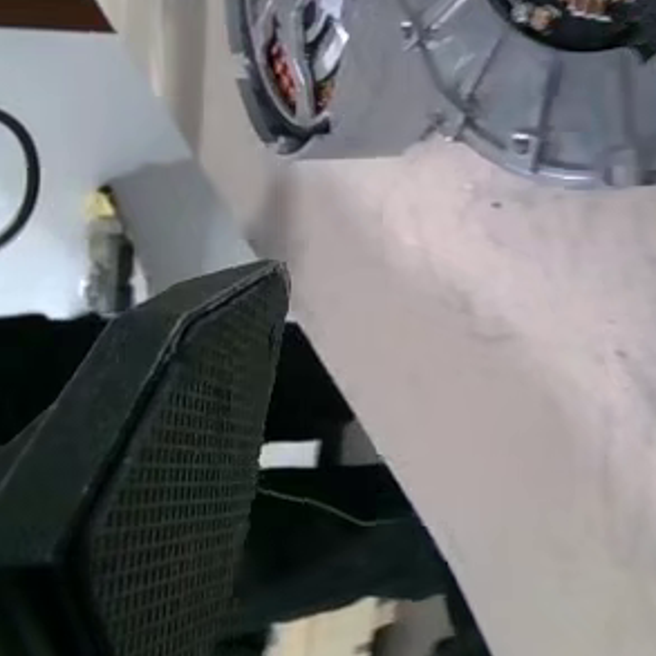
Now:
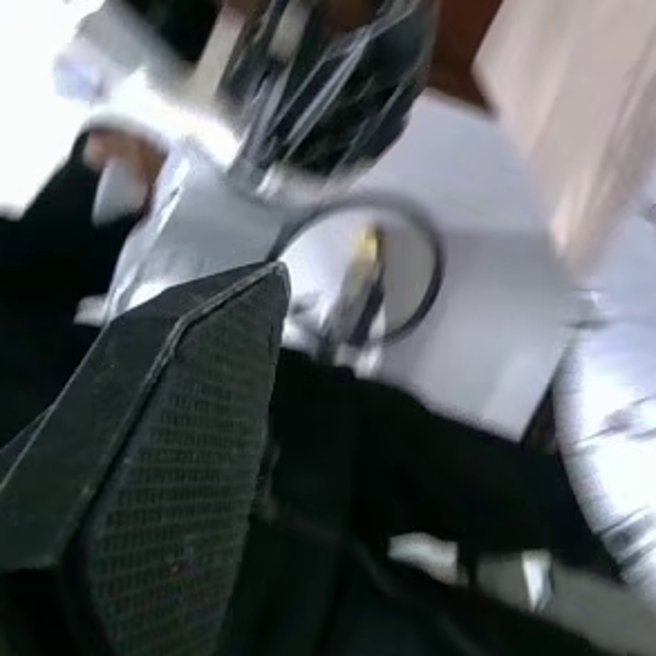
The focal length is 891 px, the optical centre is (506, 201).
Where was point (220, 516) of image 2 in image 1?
on the gripper
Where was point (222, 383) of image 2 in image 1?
on the gripper
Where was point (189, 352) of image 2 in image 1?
on the gripper
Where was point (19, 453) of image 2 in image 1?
on the gripper
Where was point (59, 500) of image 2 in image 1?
on the gripper
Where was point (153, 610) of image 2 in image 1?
on the gripper
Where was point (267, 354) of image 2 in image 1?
on the gripper
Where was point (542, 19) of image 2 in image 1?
out of view
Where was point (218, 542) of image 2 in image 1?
on the gripper
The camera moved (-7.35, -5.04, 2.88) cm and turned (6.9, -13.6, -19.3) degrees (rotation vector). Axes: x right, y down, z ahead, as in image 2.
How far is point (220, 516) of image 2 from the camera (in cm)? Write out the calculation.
In image 1: it moves with the camera, so can't triangulate
Depth ≈ 8.1 cm
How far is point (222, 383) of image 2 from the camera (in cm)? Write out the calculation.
In image 1: it moves with the camera, so can't triangulate
Depth ≈ 8.4 cm
